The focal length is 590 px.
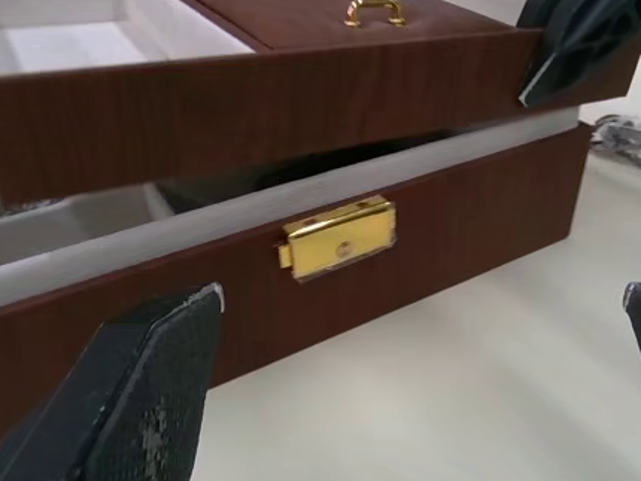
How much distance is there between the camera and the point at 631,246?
228mm

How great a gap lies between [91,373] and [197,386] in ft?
0.082

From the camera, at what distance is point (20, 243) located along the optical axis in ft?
0.664

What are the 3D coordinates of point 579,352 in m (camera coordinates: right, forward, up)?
(0.084, 0.181, -0.036)

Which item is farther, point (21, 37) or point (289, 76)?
point (21, 37)

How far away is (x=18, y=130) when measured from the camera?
0.125 metres

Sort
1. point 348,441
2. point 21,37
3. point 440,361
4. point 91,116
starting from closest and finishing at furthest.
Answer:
point 91,116 → point 348,441 → point 440,361 → point 21,37

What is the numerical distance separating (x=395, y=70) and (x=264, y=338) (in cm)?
8.7

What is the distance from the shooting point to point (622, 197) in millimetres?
260

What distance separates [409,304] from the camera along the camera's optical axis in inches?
8.07

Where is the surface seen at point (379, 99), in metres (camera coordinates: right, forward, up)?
(0.016, 0.160, 0.039)

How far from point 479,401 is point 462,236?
58mm

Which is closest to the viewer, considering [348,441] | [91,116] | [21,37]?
[91,116]

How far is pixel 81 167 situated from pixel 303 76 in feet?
0.183

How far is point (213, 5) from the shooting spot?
221 mm

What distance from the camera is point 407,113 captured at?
16.7 cm

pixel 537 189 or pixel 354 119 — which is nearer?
pixel 354 119

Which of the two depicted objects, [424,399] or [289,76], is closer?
[289,76]

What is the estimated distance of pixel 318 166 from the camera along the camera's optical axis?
17.9cm

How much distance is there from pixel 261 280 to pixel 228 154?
3.8 centimetres

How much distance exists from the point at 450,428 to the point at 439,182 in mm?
74

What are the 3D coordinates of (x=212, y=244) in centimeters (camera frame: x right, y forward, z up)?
(-2.8, 15.6, -0.1)

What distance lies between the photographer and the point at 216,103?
0.459 ft
